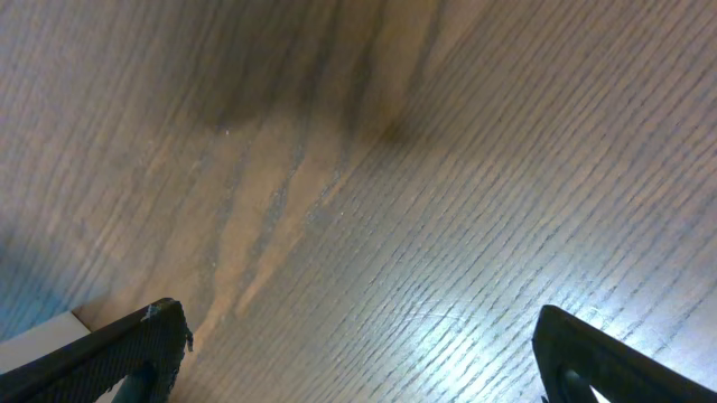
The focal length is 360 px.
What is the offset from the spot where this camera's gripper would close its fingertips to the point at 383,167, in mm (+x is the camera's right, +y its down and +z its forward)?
(13, -50, 74)

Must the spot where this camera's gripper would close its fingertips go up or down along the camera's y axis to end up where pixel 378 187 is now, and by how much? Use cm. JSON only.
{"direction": "up", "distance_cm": 4.1}

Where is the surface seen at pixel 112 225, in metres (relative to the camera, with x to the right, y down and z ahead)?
(-0.134, 0.014, 0.200)

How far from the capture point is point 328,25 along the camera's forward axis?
16.3cm

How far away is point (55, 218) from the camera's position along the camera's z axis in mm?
206

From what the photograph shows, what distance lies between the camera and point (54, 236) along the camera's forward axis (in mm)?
208

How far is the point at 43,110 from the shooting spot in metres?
0.196

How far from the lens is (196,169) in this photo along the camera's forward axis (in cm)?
18.6

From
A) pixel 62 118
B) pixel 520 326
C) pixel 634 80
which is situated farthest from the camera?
pixel 62 118

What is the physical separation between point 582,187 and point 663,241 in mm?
41

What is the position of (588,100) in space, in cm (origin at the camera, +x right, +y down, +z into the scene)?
(9.7, -4.2, 15.0)

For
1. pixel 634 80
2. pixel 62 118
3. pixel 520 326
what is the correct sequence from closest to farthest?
1. pixel 634 80
2. pixel 520 326
3. pixel 62 118

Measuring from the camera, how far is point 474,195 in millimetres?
164

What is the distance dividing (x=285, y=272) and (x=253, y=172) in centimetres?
5.3

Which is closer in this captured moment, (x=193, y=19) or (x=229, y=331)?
(x=193, y=19)

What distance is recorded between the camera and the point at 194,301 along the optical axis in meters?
0.198

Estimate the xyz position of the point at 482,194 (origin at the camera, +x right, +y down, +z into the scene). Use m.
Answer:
(0.057, -0.003, 0.164)

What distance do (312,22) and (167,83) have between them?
0.261 ft

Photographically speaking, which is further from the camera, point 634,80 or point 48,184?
point 48,184

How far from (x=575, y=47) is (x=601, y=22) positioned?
13mm

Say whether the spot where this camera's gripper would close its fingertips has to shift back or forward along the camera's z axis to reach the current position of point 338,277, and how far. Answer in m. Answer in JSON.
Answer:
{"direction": "forward", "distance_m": 0.087}

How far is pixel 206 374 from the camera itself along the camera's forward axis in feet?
0.672

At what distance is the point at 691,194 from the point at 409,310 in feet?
0.425

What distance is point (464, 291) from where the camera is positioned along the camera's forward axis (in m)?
0.172

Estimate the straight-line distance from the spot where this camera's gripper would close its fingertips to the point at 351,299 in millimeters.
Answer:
89

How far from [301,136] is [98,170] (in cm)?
11.8
